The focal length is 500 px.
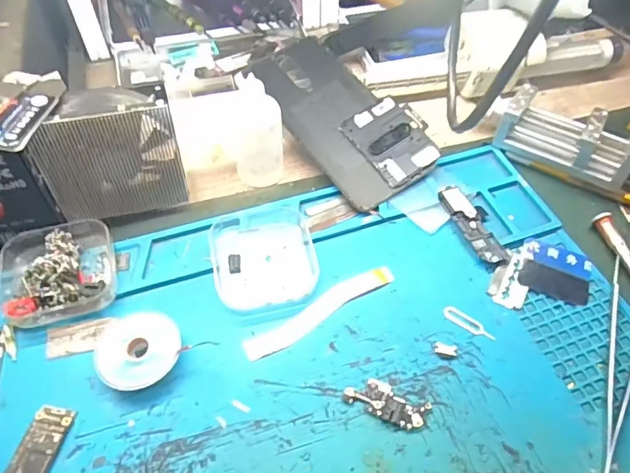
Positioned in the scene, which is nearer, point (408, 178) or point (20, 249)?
point (20, 249)

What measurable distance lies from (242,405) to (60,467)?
0.092 m

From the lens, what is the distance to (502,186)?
1.192 feet

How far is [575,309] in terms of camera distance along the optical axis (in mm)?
304

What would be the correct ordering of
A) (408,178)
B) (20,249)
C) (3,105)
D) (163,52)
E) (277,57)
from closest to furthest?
(3,105) → (20,249) → (408,178) → (277,57) → (163,52)

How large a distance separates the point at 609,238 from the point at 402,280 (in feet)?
0.490

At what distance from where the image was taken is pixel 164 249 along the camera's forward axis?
0.328m

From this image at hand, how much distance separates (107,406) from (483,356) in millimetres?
210

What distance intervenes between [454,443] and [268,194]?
208 mm

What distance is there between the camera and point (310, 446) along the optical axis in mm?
255

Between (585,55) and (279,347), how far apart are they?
0.369 metres

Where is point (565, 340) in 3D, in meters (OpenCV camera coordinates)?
(0.149, 0.062, 0.291)

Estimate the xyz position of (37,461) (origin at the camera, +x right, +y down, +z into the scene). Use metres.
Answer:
(-0.136, 0.110, 0.246)

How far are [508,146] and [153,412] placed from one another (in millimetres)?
309

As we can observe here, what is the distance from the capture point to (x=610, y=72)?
448mm

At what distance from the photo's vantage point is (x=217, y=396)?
0.890 feet

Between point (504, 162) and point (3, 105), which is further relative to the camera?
point (504, 162)

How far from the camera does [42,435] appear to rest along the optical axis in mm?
253

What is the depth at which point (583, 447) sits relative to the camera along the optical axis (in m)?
0.254

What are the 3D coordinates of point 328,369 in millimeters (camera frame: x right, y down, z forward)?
(8, 75, 280)

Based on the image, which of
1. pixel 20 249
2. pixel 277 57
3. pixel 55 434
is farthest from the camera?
pixel 277 57

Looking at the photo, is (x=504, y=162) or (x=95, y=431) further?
(x=504, y=162)

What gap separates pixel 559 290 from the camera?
0.313 metres
